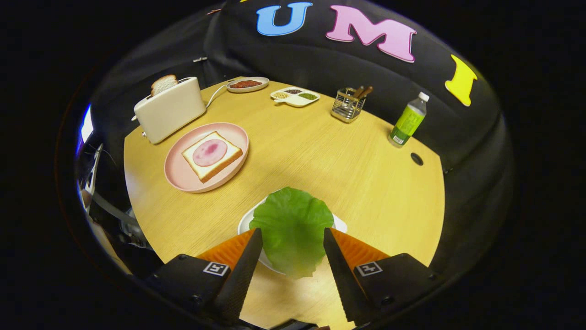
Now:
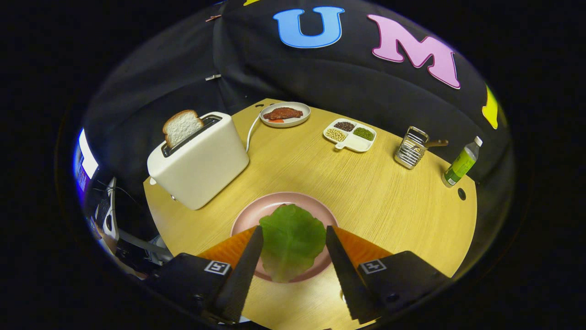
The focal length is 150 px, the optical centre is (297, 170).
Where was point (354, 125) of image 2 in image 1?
[302, 91]
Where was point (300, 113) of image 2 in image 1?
[259, 84]
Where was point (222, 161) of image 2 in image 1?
[184, 106]
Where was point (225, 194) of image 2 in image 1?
[181, 134]
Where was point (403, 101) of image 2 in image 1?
[352, 73]
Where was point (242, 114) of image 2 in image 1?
[215, 86]
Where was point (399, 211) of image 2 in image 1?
[322, 149]
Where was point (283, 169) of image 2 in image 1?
[228, 116]
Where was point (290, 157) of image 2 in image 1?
[236, 110]
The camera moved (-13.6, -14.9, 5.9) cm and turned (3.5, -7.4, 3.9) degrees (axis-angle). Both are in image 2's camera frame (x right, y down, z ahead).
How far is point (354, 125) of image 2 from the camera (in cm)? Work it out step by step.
In image 1: (302, 91)
Lens distortion: too large to triangulate
Depth ≈ 47.8 cm
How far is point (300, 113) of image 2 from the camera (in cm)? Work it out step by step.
In image 1: (259, 84)
Lens distortion: too large to triangulate
Depth ≈ 55.2 cm
